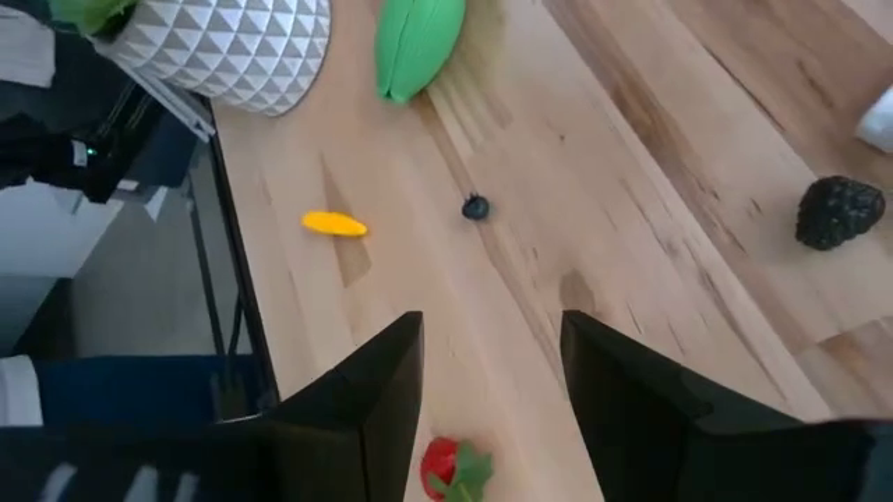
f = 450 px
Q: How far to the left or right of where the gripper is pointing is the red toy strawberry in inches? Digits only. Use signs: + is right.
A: -0.4
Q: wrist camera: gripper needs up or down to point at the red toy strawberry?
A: down
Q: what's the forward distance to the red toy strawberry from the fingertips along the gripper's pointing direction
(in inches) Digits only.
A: 3.1
